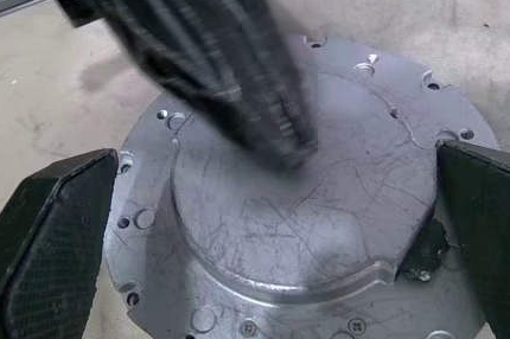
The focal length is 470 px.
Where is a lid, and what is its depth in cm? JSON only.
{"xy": [313, 251], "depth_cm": 8.9}
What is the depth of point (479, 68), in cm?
15.2
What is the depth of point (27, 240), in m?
0.065
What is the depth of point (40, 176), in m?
0.083
